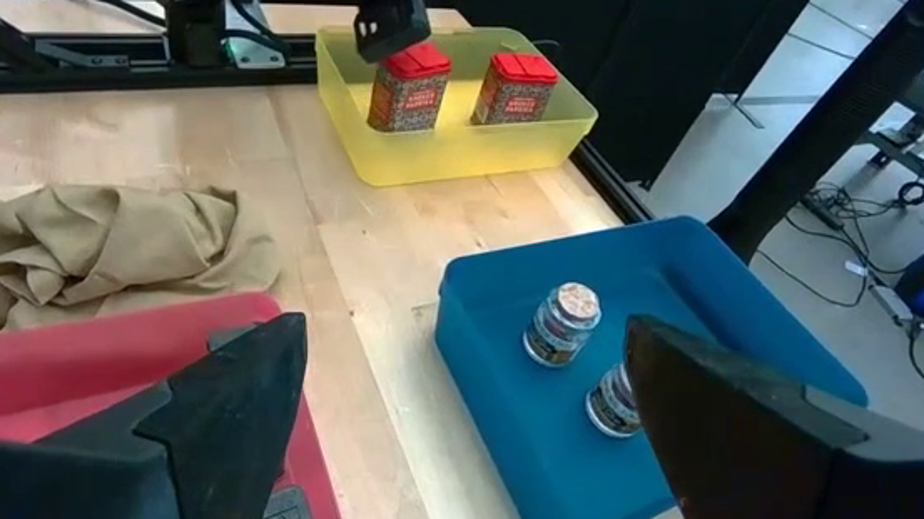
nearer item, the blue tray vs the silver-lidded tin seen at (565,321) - The silver-lidded tin.
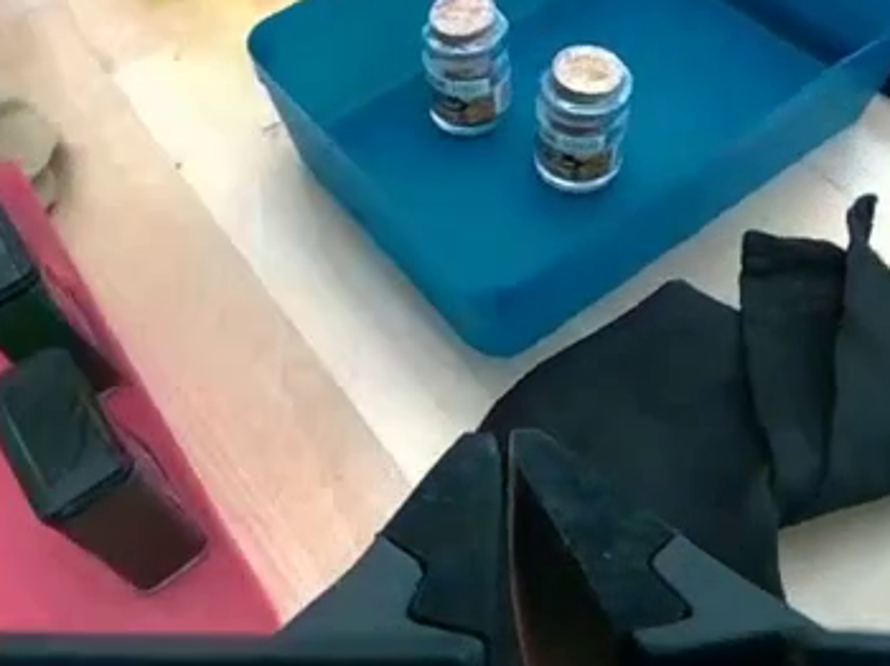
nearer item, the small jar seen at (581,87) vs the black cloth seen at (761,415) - The black cloth.
